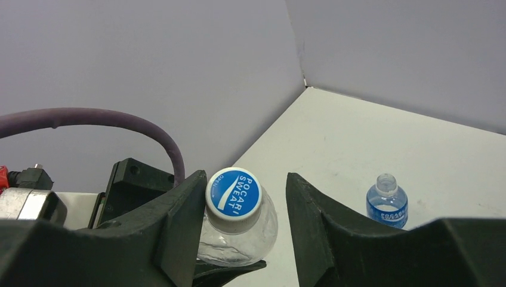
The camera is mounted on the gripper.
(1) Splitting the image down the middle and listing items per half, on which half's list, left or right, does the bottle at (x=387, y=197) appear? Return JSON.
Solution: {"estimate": "right"}
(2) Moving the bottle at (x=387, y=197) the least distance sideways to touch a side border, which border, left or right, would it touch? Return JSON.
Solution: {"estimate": "right"}
